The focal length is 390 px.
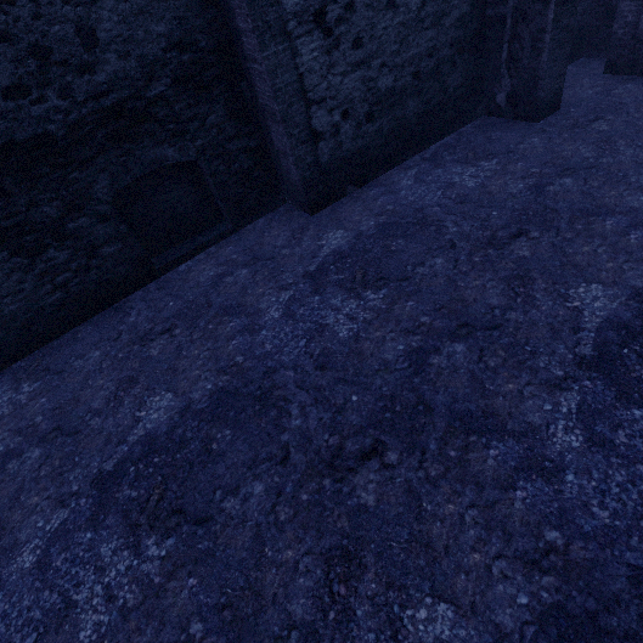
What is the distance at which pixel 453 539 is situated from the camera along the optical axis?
2745 mm

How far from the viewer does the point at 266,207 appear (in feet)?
22.4

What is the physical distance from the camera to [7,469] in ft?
14.0

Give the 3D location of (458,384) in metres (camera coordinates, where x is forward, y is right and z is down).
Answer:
(3.58, 1.27, 0.58)

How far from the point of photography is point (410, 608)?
254cm

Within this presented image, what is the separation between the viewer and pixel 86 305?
19.2 ft

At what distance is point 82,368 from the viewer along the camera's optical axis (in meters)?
5.17

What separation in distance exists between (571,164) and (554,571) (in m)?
5.37

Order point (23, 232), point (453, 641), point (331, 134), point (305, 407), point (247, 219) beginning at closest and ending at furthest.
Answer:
point (453, 641) < point (305, 407) < point (23, 232) < point (331, 134) < point (247, 219)

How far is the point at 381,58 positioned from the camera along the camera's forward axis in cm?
575

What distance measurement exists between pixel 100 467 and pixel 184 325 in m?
1.97

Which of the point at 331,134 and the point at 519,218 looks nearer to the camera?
the point at 519,218

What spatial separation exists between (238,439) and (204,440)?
37 cm

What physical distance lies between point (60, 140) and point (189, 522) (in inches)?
182

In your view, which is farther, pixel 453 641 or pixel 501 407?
pixel 501 407

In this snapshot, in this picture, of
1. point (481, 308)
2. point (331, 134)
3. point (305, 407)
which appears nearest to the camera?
point (305, 407)

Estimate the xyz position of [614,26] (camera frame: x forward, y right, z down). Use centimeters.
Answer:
(686, 519, -523)

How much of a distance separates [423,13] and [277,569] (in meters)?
7.27

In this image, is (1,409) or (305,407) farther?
(1,409)

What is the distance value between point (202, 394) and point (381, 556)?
2473mm

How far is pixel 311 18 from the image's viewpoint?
4.97m

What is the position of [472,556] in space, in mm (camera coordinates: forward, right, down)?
(2649, 1029, 1601)

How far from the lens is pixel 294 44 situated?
16.4 feet
